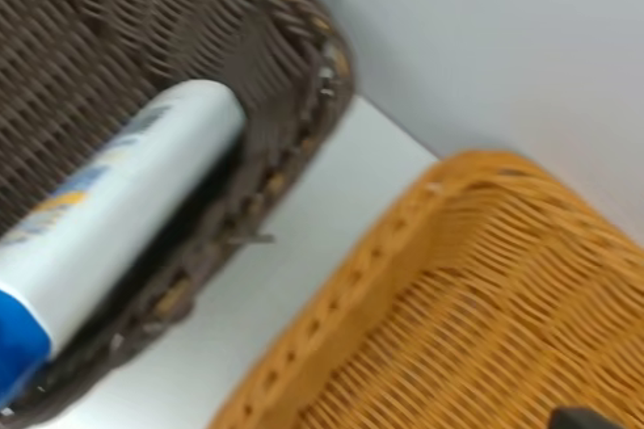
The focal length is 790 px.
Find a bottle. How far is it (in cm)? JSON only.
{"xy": [9, 311], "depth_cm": 22.8}
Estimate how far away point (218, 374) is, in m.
0.36
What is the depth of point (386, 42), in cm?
33.2
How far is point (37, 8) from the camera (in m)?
0.37
